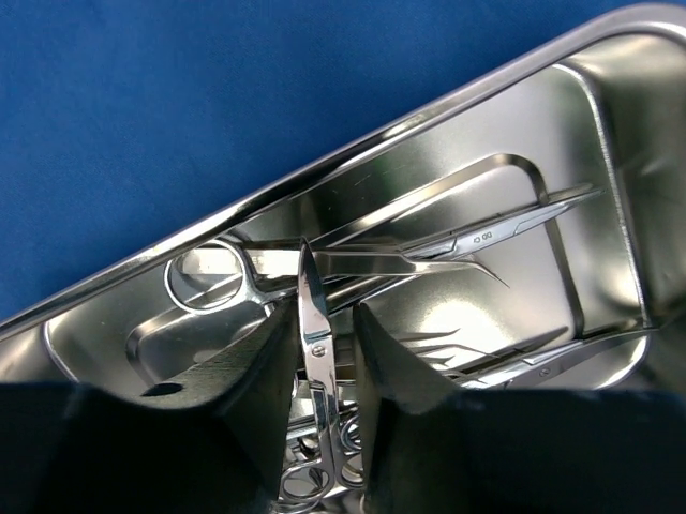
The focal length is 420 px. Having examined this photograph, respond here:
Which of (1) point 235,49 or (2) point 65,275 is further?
(2) point 65,275

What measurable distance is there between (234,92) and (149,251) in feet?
0.197

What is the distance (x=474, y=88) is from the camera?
96 mm

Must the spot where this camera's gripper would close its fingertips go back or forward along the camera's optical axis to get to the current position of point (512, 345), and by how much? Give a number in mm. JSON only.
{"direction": "forward", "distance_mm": 25}

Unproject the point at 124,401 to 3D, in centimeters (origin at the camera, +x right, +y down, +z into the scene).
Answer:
(-2.1, 1.4, 4.1)

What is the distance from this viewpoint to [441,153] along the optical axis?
145mm

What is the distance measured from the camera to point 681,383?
6.43 inches

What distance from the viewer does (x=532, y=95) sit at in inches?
5.47

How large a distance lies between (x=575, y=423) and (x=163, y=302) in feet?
0.508

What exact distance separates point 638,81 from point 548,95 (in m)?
0.026

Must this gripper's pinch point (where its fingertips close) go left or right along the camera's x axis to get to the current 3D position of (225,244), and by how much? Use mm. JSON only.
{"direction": "left", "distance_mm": 36}

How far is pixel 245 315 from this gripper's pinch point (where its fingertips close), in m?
0.035

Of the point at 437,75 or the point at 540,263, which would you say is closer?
the point at 437,75

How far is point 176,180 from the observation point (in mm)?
144

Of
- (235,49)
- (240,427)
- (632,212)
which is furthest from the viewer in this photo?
(632,212)

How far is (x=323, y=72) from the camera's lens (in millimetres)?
134

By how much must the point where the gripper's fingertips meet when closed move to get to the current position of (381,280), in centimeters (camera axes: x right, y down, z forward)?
(2.0, -1.0, 0.8)

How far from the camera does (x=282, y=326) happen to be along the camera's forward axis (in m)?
0.117

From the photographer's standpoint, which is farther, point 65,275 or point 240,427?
point 65,275

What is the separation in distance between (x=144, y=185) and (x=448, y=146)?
105mm

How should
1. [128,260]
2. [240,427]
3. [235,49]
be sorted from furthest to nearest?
[235,49] → [128,260] → [240,427]

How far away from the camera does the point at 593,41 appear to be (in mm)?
94

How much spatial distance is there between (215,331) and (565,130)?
0.147 m

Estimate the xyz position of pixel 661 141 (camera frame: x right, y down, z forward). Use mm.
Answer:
(96, -36, 124)

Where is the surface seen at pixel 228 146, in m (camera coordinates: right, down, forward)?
(-0.037, -0.039, 0.141)

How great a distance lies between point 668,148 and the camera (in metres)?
0.123

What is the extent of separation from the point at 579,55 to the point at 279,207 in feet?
0.350
